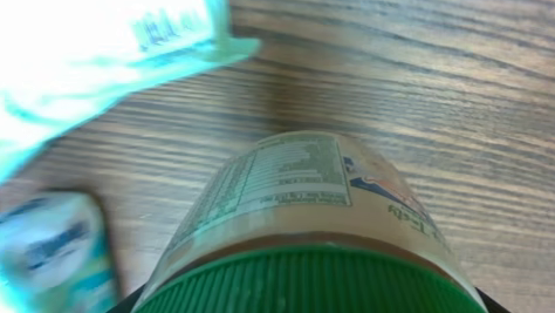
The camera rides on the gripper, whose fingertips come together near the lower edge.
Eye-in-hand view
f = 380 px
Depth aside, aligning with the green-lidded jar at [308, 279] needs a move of 0 centimeters left and 3 centimeters up.
